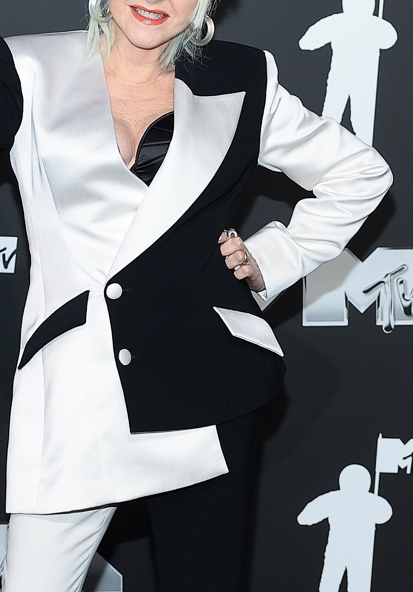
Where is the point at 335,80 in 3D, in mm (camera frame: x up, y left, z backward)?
(472, -283, -2793)

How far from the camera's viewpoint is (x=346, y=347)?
2.84 meters

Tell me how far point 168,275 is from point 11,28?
3.56ft

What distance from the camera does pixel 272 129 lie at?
2091 mm

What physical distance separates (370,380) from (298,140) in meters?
0.88

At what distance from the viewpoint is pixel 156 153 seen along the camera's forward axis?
1873mm

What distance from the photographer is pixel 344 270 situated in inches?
111

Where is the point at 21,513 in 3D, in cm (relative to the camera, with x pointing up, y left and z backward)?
(-33, 28, -182)

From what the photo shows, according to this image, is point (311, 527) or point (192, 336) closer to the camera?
point (192, 336)

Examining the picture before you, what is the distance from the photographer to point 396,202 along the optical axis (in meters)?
2.82

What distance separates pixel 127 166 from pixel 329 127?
47 cm

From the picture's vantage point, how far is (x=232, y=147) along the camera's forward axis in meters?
1.95

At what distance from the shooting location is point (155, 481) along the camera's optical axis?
1.83 metres

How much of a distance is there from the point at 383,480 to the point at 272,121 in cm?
109

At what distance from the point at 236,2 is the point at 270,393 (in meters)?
1.15

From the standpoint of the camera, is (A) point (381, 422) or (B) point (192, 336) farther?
(A) point (381, 422)

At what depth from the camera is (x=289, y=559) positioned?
2826 mm

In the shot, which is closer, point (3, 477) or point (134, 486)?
point (134, 486)

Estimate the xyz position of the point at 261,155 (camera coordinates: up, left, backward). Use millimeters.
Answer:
(235, -91, -2110)

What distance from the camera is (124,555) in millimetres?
2799

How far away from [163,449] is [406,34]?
1.35 m
